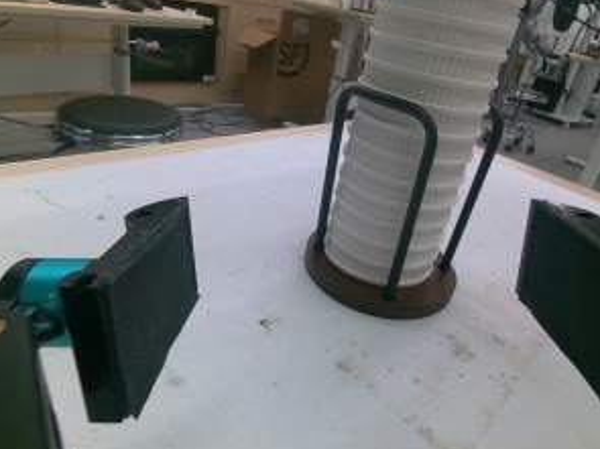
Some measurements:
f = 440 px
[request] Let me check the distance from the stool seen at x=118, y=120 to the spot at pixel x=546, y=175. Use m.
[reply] Just about 0.986 m.
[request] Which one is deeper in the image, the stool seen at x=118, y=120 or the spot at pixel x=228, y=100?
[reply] The spot at pixel x=228, y=100 is farther.
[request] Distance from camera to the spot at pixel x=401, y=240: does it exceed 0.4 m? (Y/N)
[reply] N
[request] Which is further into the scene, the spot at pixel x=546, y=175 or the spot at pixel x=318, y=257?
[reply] The spot at pixel x=546, y=175 sits farther back.
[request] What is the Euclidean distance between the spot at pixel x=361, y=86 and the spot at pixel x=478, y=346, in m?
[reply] 0.169 m or so.
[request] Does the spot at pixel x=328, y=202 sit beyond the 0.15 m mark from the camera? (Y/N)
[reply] Y
